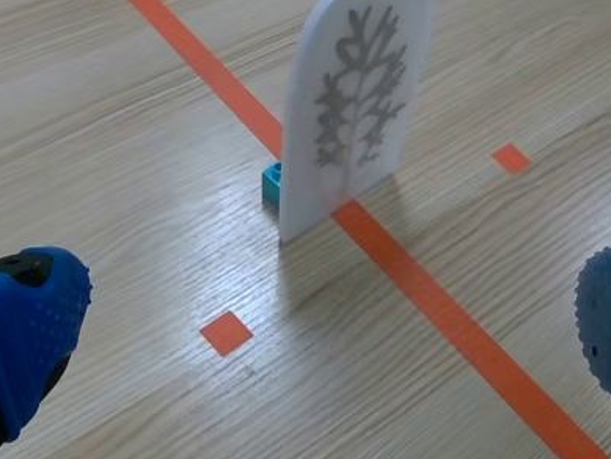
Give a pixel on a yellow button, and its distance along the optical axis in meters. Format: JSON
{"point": null, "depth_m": null}

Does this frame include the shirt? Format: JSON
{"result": false}

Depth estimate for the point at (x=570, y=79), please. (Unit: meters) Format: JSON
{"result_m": 0.447}

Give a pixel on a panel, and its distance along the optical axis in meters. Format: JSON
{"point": [355, 95], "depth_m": 0.303}

